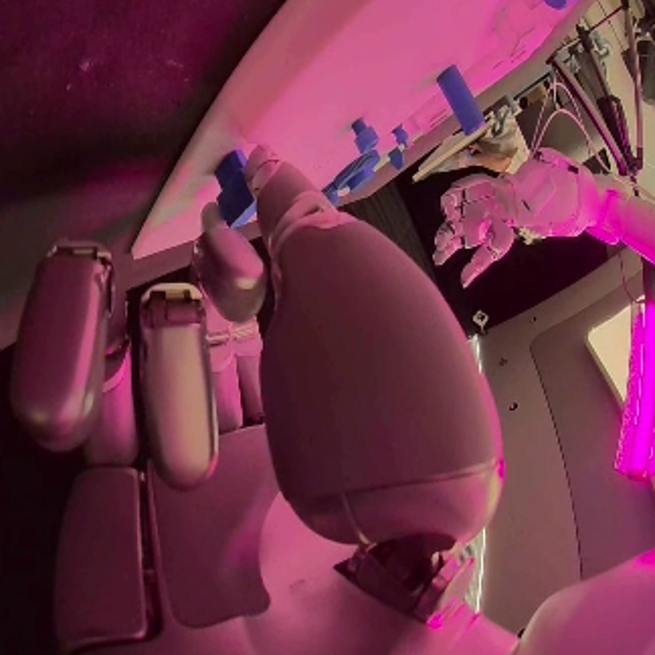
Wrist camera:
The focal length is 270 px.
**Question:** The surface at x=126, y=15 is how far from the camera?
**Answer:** 3.3 centimetres.

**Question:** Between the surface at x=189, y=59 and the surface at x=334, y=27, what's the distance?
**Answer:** 4.6 centimetres.

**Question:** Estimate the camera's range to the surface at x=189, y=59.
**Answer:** 5.8 centimetres.

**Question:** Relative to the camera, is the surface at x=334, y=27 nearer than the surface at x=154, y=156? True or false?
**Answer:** True.

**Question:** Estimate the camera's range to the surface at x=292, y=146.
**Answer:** 11.5 centimetres.

